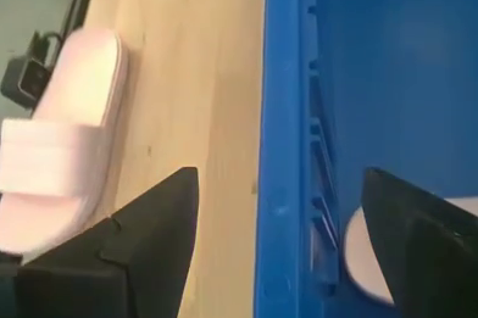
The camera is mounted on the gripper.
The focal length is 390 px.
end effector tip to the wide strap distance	33.8 centimetres
